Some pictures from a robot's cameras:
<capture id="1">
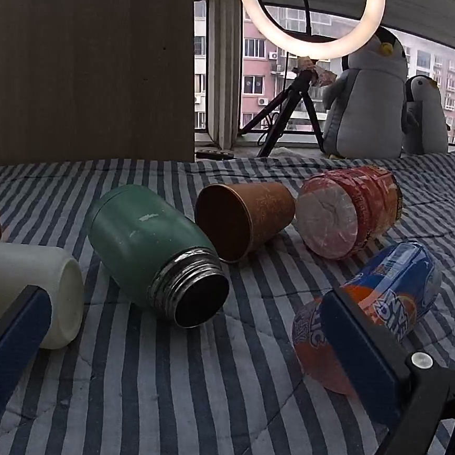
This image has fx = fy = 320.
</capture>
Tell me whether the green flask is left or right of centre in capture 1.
left

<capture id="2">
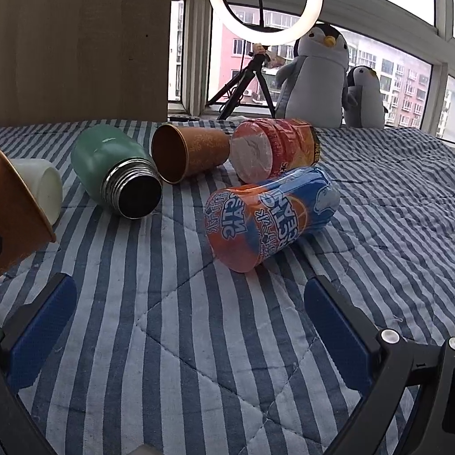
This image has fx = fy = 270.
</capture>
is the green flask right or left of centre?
left

